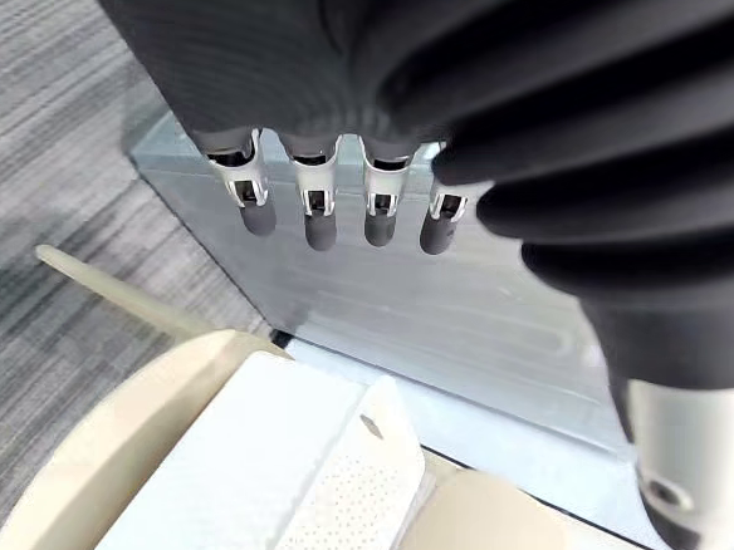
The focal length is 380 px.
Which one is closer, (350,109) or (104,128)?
(350,109)

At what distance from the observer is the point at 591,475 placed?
0.58m

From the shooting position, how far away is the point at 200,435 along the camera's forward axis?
0.29 meters

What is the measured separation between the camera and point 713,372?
77mm

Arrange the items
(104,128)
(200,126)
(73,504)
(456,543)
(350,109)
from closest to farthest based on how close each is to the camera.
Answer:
(350,109), (200,126), (73,504), (456,543), (104,128)

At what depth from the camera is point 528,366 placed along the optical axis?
0.53 m

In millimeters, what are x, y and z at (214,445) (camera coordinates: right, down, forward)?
(-112, 126, 278)

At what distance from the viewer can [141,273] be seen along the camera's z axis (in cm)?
67.3

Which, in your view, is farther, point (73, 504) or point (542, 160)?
point (73, 504)

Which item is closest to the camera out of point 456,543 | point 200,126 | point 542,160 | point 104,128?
point 542,160

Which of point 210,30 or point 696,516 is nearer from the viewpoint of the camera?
point 210,30

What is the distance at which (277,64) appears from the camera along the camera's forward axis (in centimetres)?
7.7

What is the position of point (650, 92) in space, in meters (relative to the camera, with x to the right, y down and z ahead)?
(0.038, -0.024, 0.050)

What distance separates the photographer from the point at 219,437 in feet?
0.92

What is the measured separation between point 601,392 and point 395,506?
31.0 cm

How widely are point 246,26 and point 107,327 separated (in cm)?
71.6

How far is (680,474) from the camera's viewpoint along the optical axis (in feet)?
0.35

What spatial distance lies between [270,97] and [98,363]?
72.1 cm

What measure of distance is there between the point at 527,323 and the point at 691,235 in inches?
16.74

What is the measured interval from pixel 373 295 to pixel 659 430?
19.83 inches

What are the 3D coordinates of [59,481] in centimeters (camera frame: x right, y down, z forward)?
(-19.8, 13.4, 24.6)

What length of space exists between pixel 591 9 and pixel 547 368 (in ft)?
1.76

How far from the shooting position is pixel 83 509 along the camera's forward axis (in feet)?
0.83
